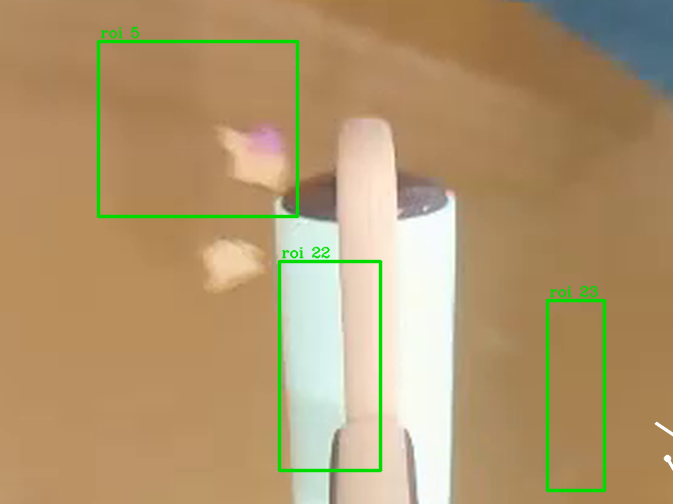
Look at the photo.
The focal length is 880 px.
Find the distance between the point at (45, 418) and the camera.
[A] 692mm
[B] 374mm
B
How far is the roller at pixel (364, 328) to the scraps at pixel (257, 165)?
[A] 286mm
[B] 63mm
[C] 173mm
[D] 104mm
A
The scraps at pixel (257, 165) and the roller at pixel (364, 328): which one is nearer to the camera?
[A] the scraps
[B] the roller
B
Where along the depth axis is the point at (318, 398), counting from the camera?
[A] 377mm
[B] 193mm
B
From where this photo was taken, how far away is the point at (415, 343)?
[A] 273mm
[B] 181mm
B
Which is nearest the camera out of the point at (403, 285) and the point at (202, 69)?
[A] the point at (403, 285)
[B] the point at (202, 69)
A
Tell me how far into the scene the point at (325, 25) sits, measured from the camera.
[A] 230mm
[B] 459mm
B
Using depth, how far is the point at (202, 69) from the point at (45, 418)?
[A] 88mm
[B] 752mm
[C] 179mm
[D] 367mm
C
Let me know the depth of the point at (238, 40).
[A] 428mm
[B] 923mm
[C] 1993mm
A
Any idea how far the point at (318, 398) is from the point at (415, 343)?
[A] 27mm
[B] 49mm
A
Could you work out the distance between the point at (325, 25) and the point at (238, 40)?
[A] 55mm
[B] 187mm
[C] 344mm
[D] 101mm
A
